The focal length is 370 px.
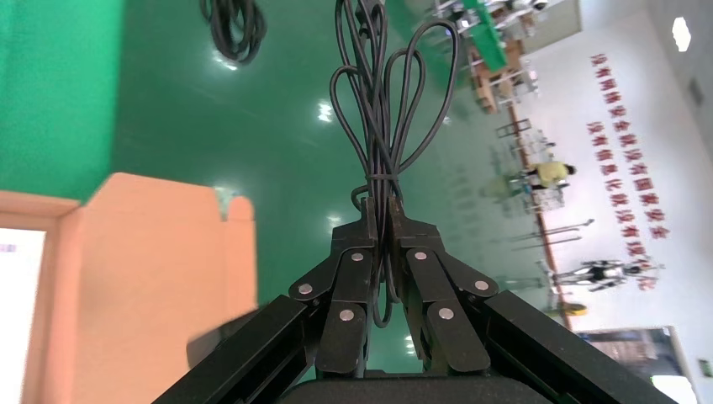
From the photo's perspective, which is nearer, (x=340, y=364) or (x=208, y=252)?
(x=340, y=364)

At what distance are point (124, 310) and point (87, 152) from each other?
0.21 meters

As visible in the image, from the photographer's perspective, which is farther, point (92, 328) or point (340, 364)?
point (92, 328)

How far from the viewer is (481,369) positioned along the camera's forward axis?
73 millimetres

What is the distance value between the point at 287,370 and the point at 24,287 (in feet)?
1.35

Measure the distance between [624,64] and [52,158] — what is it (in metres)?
5.30

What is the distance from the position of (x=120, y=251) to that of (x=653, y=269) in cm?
500.0

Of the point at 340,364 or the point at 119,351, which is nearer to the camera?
the point at 340,364

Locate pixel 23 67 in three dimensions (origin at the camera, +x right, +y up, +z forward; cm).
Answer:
(-38.7, 15.9, 41.9)

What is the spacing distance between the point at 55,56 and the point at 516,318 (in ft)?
1.92

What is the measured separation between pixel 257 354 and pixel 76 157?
19.07 inches

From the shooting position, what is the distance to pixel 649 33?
405.8 centimetres

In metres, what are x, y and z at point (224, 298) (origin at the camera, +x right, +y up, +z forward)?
(-0.176, -0.120, 0.478)

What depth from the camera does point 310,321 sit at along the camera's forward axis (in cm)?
9.7

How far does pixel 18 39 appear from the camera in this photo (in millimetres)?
424

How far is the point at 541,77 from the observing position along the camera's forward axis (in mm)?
4622

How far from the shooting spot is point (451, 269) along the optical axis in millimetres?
107

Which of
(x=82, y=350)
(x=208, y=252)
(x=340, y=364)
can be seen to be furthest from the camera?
(x=208, y=252)

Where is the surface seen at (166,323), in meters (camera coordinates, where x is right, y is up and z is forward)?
(-0.217, -0.132, 0.410)

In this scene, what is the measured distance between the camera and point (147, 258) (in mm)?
411

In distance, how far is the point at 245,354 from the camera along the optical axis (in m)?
0.08

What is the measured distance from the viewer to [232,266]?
50.0 centimetres

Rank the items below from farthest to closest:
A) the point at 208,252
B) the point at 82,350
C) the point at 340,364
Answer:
the point at 208,252
the point at 82,350
the point at 340,364
